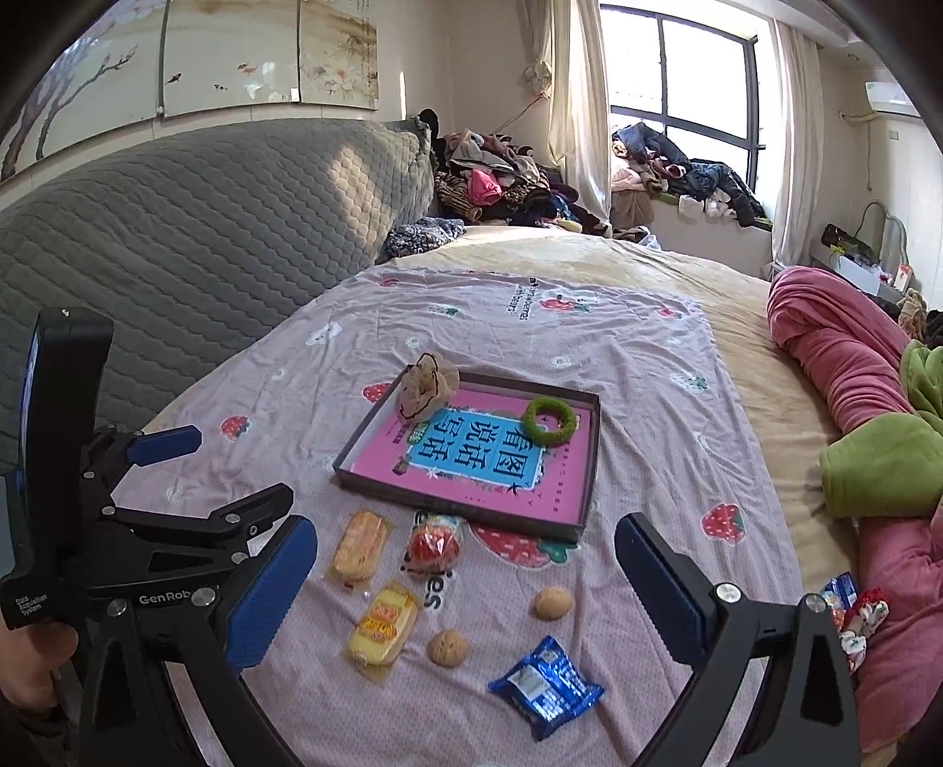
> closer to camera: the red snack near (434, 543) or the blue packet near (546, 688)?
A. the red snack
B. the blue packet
B
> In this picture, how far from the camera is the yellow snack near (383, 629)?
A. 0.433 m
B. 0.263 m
B
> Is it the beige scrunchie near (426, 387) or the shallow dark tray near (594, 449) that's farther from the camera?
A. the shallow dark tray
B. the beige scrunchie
B
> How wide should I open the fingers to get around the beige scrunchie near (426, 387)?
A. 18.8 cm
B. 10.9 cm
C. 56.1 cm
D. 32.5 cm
B
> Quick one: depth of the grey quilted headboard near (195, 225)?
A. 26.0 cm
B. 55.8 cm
B
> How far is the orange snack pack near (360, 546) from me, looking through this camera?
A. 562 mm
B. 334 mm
B
